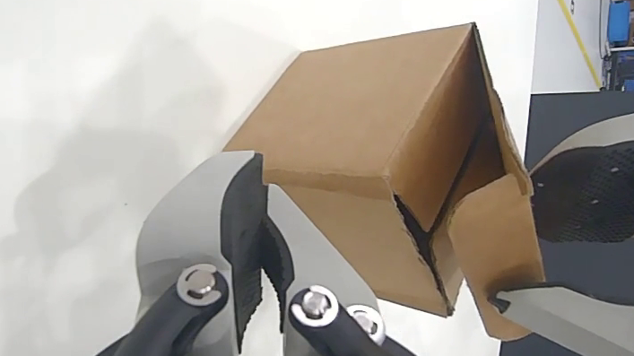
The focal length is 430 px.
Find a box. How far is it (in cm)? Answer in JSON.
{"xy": [389, 139], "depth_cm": 13.2}
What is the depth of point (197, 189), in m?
0.089
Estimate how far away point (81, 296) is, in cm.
13.9
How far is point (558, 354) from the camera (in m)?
0.933
